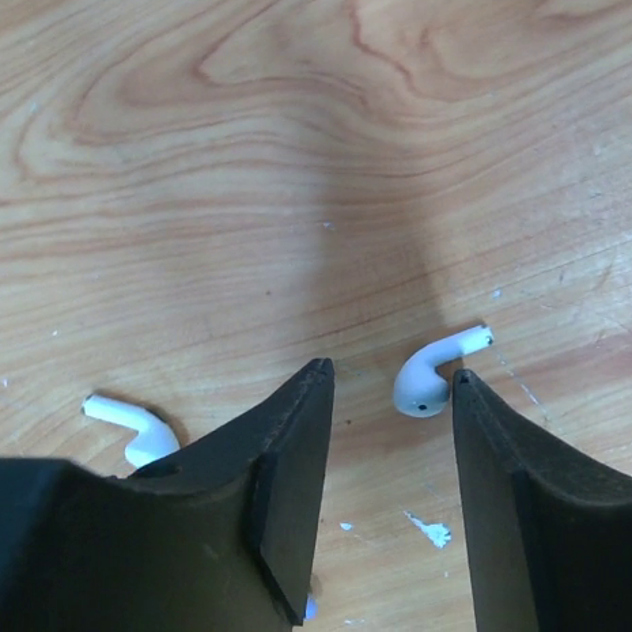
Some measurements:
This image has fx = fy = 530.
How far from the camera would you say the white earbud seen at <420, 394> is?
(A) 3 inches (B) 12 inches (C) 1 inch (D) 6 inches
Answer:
(D) 6 inches
